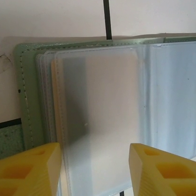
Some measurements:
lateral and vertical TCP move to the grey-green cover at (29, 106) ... left: 1.3 in, up: 0.7 in
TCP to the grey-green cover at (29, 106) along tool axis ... 0.5 in
